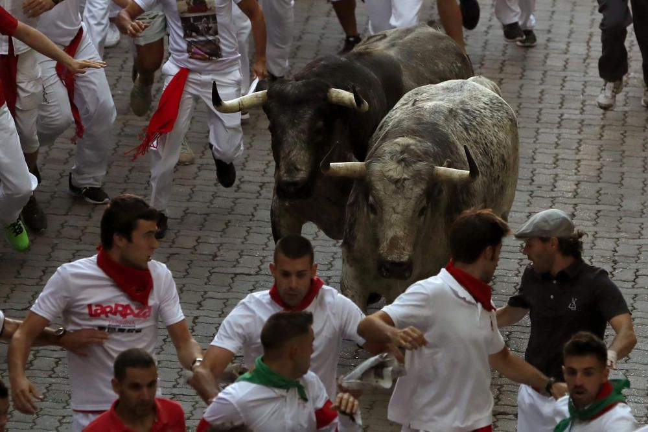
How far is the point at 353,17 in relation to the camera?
3009 cm

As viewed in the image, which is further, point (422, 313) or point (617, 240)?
point (617, 240)

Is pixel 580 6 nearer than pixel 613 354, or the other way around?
pixel 613 354

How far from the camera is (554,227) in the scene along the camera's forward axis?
43.0 feet

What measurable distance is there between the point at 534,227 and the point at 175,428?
2824mm

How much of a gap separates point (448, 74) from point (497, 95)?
6.08ft

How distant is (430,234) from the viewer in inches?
653

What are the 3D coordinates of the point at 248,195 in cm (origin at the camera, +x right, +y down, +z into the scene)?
(-69, -18, 2372)

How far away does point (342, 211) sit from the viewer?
19.0m

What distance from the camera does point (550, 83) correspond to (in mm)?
28906

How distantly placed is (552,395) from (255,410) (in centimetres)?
233

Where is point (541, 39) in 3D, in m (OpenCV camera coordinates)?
(2.63, -2.13, 31.53)

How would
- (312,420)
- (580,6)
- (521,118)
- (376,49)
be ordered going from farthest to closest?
(580,6), (521,118), (376,49), (312,420)

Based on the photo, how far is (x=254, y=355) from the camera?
12.2 meters

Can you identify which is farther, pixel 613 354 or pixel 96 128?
pixel 96 128

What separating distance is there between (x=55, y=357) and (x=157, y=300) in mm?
5433

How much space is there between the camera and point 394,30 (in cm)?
2231

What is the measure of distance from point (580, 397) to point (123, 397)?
1.93 m

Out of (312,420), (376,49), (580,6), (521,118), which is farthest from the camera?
(580,6)

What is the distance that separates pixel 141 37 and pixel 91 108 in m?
1.62

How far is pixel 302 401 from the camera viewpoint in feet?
35.8

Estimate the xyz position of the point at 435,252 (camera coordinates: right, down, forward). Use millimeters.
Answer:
(714, 233, 16766)

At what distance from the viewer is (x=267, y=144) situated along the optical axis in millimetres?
25969
